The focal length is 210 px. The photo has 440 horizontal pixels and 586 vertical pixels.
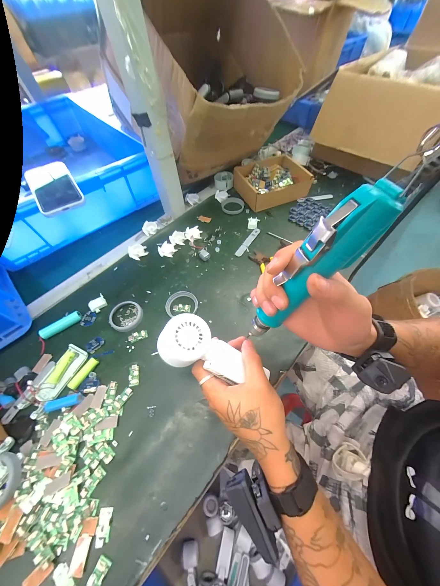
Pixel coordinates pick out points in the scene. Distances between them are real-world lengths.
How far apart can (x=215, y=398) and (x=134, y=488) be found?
16.0 cm

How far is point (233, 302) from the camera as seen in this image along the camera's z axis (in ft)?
1.306

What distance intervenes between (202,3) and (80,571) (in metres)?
1.041

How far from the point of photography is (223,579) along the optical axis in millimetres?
643

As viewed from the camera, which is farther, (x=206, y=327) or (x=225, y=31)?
(x=225, y=31)

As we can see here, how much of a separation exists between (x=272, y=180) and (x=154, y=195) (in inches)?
12.85

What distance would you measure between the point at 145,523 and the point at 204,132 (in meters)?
0.612

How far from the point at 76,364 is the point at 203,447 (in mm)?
240

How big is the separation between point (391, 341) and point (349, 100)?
0.569 m

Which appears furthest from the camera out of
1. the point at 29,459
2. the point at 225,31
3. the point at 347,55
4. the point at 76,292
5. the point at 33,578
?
the point at 347,55

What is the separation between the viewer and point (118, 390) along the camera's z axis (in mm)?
322

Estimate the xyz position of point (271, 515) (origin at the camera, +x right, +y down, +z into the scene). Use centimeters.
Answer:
(5.4, 23.2, 21.6)

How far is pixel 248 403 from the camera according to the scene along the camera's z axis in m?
0.240

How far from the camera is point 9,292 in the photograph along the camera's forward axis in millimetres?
402

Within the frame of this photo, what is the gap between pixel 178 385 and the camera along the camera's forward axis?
12.81 inches

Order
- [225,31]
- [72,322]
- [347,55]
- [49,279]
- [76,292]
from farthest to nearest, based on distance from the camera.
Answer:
[347,55] → [225,31] → [49,279] → [76,292] → [72,322]

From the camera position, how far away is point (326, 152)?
22.75 inches

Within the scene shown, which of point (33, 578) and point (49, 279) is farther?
point (49, 279)

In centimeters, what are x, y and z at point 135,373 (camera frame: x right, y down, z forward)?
(-13.6, 13.1, 33.4)

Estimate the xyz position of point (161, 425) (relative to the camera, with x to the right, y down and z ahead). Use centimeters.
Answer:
(-8.5, 19.1, 29.9)

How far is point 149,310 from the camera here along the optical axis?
39.8cm

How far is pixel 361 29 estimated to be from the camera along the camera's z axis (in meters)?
1.130
